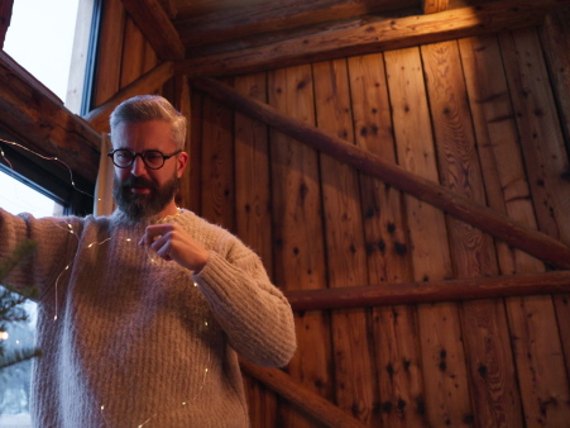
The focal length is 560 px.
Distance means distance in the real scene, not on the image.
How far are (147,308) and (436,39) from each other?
7.57 feet

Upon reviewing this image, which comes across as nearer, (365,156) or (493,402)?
(493,402)

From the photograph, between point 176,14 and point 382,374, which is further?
point 176,14

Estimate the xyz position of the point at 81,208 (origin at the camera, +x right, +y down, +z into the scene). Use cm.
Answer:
(-85, -2, 230)

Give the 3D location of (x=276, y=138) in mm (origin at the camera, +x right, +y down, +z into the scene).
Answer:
(-47, -393, 2930)

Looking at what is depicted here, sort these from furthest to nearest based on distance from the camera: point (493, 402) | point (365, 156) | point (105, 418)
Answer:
point (365, 156), point (493, 402), point (105, 418)

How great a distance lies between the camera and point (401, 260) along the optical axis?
2.57 m

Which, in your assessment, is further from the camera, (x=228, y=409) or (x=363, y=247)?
(x=363, y=247)

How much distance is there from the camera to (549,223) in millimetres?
2493

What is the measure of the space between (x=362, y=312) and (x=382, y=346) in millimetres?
169

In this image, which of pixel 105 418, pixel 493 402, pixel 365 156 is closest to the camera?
pixel 105 418

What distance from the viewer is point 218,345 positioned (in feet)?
3.79

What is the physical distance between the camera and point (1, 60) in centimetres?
170

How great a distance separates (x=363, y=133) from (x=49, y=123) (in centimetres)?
150

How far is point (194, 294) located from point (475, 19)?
2251 millimetres

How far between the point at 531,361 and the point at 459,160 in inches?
36.6

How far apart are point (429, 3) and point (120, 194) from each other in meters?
2.14

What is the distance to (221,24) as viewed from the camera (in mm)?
3036

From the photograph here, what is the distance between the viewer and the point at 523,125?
8.73 feet

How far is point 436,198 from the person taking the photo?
258 centimetres

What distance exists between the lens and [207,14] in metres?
3.06

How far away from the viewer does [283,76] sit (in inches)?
119

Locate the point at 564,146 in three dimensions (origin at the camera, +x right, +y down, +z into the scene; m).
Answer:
(1.25, -0.30, 2.59)
